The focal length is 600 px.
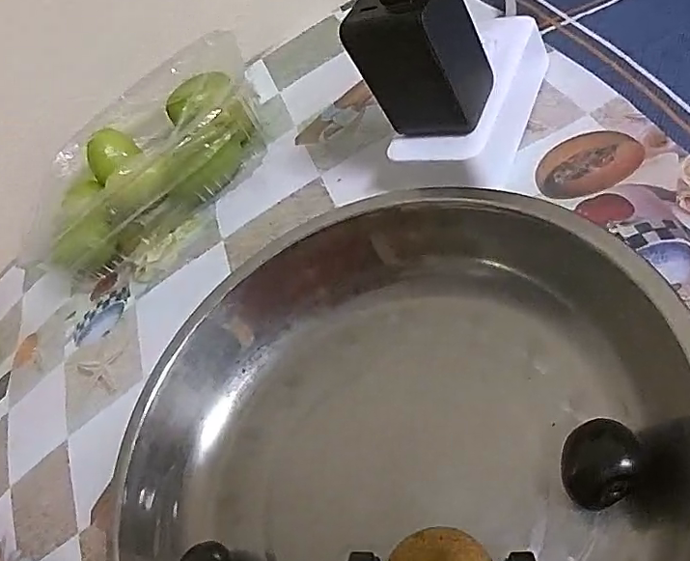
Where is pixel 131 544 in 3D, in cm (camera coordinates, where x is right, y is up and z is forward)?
(-9.1, -10.2, 21.5)

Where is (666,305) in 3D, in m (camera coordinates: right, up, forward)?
(0.096, -0.004, 0.161)

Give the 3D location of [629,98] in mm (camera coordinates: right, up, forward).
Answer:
(135, 98, 263)

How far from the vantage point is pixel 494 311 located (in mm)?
223

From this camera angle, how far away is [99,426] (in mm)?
304

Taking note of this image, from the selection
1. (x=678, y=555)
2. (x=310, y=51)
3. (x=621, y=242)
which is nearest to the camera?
(x=678, y=555)

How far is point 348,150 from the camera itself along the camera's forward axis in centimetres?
33.0

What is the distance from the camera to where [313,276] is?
0.845ft

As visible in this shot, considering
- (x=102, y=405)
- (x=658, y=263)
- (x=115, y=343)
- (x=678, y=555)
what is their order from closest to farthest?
(x=678, y=555)
(x=658, y=263)
(x=102, y=405)
(x=115, y=343)

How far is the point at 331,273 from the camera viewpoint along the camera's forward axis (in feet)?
0.840

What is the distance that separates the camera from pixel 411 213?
0.772 feet

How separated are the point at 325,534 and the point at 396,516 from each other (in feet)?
0.097

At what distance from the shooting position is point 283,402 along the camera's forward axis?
0.249 metres

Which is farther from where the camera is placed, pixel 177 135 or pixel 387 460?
pixel 177 135

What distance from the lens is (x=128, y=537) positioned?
0.217 meters

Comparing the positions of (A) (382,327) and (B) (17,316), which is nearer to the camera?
(A) (382,327)

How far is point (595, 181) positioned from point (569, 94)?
6.6 centimetres

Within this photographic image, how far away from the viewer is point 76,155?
16.85 inches

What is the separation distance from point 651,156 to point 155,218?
0.931 feet

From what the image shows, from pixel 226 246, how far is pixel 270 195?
0.038 meters

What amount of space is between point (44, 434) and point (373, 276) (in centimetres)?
23.2

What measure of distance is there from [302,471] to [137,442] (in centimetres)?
7.5

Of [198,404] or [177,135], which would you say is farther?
[177,135]
